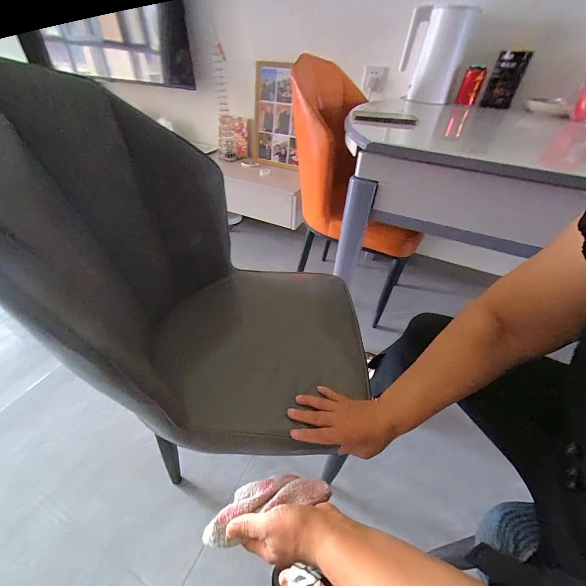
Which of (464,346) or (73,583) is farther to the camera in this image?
(73,583)

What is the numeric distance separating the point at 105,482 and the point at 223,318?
63.4 cm

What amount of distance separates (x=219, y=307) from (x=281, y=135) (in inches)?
51.21

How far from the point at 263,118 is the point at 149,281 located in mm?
1358

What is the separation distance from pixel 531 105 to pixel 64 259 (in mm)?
1533

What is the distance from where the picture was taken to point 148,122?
476 millimetres

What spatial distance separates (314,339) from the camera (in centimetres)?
79.9

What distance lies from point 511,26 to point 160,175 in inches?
49.27

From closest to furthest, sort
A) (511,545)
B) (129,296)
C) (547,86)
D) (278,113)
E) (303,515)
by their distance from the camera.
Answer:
(303,515) → (511,545) → (129,296) → (547,86) → (278,113)

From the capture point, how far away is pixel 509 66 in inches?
38.28

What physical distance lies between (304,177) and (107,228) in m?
0.632

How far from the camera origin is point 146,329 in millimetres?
651

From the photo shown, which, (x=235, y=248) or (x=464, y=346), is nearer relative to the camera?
(x=464, y=346)

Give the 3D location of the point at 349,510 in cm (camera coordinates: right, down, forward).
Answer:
(15.7, 60.7, 76.9)

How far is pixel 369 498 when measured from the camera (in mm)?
792

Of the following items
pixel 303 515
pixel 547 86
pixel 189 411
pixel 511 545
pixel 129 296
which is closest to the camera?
pixel 303 515

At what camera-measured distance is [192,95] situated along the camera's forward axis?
1.631 meters

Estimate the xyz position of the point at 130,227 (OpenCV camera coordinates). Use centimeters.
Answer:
(-34.2, -13.8, 57.9)

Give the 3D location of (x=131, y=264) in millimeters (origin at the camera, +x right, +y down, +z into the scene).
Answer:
(-354, -62, 604)

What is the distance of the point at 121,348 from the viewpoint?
24.45 inches

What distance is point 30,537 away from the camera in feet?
2.344

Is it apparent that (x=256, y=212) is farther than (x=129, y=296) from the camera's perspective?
Yes

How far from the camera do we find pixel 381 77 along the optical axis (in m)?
1.217
